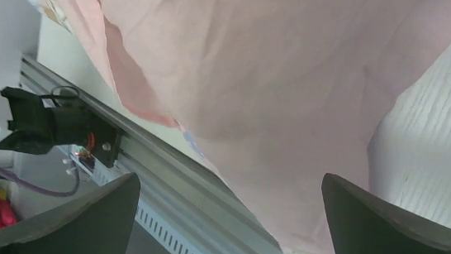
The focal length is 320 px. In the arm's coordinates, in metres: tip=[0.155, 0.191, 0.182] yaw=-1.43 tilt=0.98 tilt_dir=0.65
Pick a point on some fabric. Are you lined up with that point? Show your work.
Fabric: pixel (278, 47)
Going straight down, the gripper lands at: (349, 145)
Offset right in the image: about 0.018 m, ignoring height (the point only appears left of the landing spot because of the viewpoint)
Offset up in the image: about 0.059 m
Image right, in the arm's axes = (cos(yaw), sin(yaw)) = (cos(-1.43), sin(-1.43)) = (0.140, -0.990)
Image up, in the arm's axes = (-sin(yaw), cos(yaw)) = (0.990, 0.140)
Move = offset right * image right + offset up * image up = 0.018 * (0.140, -0.990) + 0.059 * (0.990, 0.140) = (0.061, -0.010) m
New position = tip + move = (0.155, 0.191) + (0.061, -0.010) = (0.216, 0.181) m
Distance to move = sqrt(0.061^2 + (-0.010)^2) = 0.062 m
Lined up (within 0.02 m)? 0.062 >= 0.02, so no
